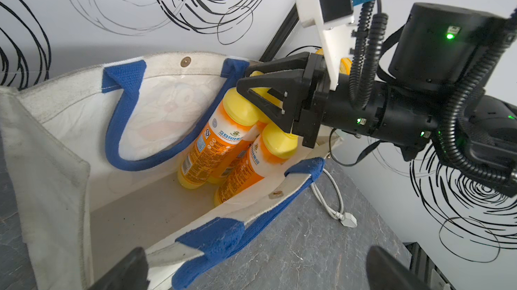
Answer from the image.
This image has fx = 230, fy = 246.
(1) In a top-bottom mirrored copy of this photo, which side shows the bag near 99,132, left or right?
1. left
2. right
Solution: 1.
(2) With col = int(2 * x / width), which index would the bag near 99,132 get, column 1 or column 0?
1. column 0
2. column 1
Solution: 1.
